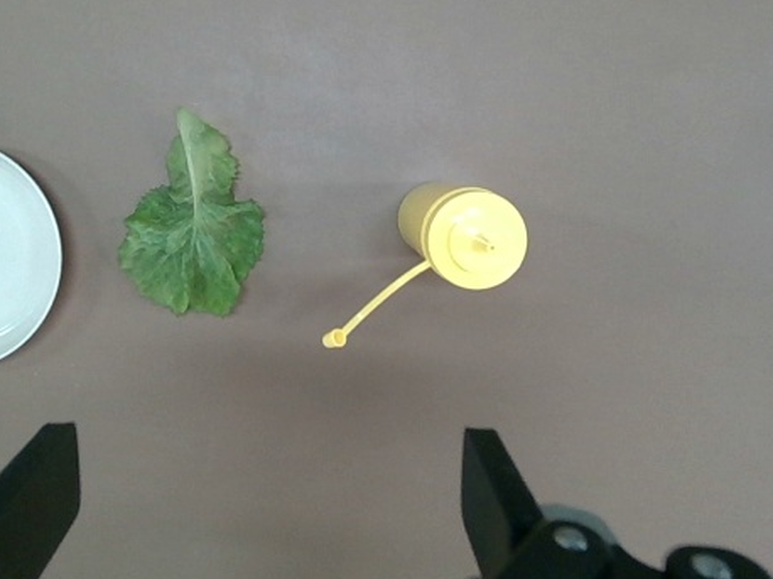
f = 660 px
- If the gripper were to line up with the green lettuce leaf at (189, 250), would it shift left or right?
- left
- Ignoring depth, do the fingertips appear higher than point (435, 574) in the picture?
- yes
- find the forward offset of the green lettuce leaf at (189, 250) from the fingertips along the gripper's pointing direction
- 39 cm
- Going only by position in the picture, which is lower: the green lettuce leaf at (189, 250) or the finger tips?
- the finger tips
